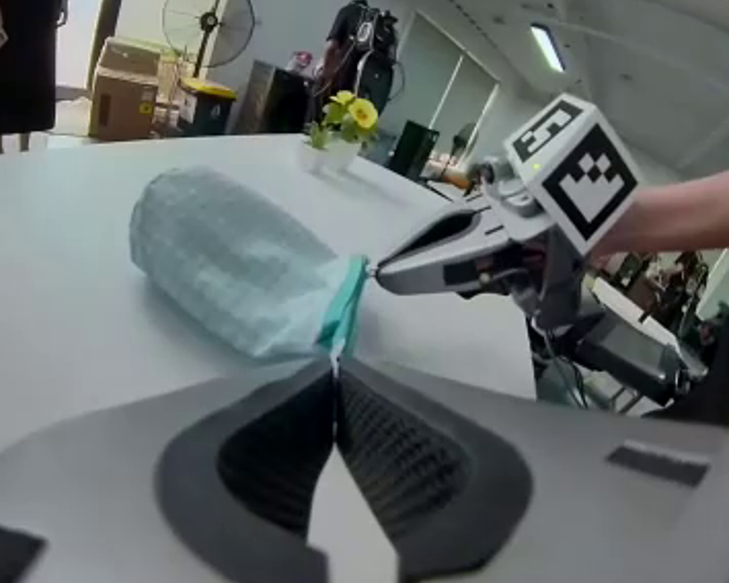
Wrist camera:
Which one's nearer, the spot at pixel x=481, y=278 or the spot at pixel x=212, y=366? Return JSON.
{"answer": "spot at pixel x=212, y=366"}
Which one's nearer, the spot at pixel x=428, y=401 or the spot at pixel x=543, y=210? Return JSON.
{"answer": "spot at pixel x=428, y=401"}
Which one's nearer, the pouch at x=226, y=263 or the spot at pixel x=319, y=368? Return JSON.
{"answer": "spot at pixel x=319, y=368"}
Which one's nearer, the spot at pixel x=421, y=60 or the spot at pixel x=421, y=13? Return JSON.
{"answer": "spot at pixel x=421, y=13"}
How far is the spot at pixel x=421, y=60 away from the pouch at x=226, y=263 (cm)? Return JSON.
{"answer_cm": 466.5}
